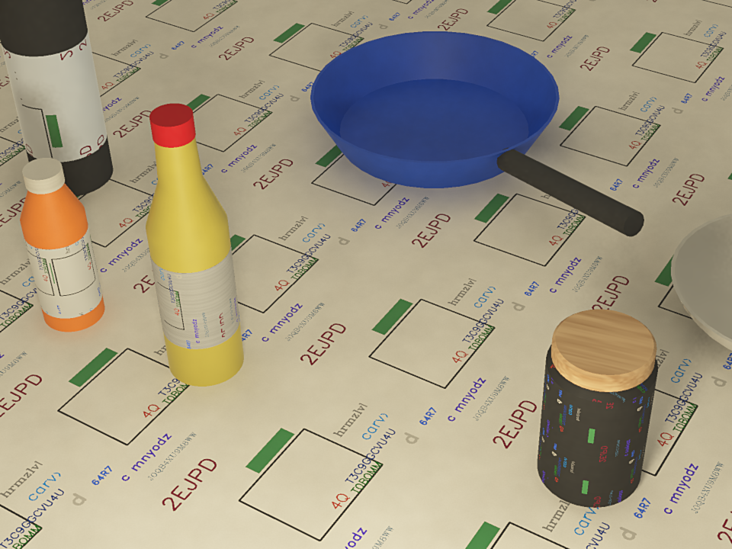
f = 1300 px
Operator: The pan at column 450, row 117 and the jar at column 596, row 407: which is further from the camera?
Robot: The pan
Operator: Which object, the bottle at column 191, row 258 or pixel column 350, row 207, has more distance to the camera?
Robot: Pixel column 350, row 207
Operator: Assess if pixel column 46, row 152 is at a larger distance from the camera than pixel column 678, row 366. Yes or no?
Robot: Yes
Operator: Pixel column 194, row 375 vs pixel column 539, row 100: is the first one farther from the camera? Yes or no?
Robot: No
